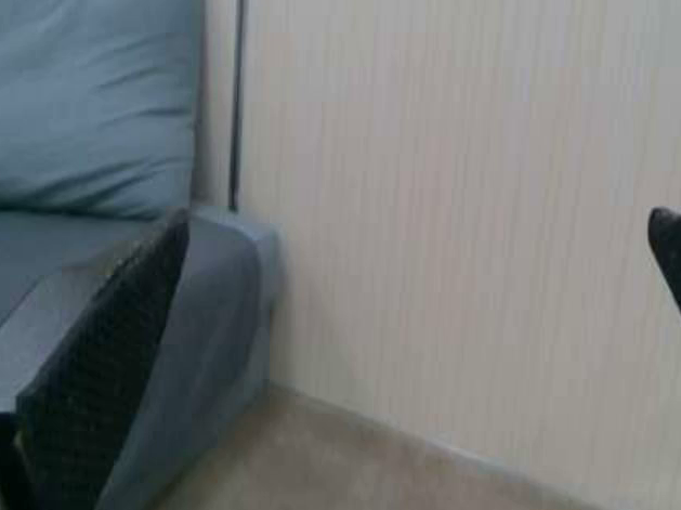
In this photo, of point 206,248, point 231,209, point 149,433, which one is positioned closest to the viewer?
point 149,433

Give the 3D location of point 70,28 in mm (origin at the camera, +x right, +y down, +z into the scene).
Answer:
(-532, -338, 1066)

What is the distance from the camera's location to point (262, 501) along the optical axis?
939 mm

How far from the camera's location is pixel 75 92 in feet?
3.37

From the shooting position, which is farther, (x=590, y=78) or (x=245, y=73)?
(x=245, y=73)

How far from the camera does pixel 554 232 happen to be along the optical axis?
920 millimetres

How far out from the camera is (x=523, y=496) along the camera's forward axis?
100.2 centimetres

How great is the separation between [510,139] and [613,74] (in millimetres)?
184

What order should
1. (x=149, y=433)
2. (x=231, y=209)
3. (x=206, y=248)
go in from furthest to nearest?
(x=231, y=209) → (x=206, y=248) → (x=149, y=433)

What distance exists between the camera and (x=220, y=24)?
3.685 ft

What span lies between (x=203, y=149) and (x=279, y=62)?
252mm

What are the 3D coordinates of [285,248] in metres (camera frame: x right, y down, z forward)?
(-0.116, -0.012, 1.162)

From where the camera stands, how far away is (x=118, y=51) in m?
1.06

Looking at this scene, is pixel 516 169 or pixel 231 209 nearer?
pixel 516 169

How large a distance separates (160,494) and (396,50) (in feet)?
2.36

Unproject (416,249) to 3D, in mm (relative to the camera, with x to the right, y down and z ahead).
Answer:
(152, -9, 1036)

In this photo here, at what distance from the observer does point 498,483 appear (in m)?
1.03

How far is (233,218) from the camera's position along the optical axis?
1118 mm

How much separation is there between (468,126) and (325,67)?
0.30 m

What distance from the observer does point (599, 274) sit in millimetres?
901

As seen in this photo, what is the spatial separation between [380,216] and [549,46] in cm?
39.3

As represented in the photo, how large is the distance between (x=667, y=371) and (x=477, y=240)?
36.5 cm
